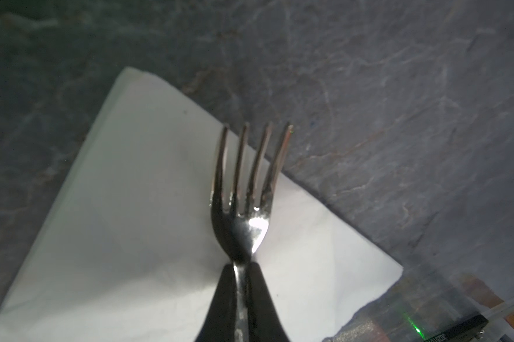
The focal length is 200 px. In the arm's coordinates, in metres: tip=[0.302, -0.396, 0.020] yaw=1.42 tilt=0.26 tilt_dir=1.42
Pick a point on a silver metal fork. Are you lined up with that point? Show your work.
Silver metal fork: at (240, 227)
Spot straight below the gripper: (233, 273)
Offset right in the picture: about 0.002 m
Offset up in the picture: about 0.033 m
Picture right, in the arm's axes = (cos(yaw), sin(yaw)) = (cos(1.42), sin(1.42)) = (0.150, 0.989)
Picture up, in the arm's axes = (-sin(yaw), cos(yaw)) = (-0.989, 0.150)
Move = offset right * picture right + offset up * picture up = 0.002 * (0.150, 0.989) + 0.033 * (-0.989, 0.150) = (-0.032, 0.007) m
Target = tip + move = (0.302, -0.396) + (-0.032, 0.007) = (0.270, -0.389) m
Length of the move = sqrt((-0.032)^2 + 0.007^2) = 0.033 m
Lined up (within 0.02 m)? 0.033 >= 0.02, so no
